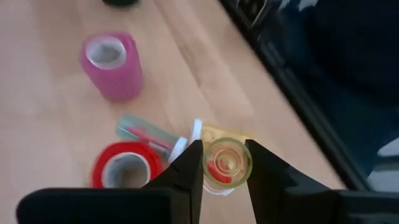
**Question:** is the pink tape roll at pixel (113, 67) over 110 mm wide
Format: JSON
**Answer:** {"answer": false}

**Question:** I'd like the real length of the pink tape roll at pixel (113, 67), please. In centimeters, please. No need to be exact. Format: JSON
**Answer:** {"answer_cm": 6}

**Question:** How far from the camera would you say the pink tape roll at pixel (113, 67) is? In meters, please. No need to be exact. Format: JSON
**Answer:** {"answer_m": 0.17}

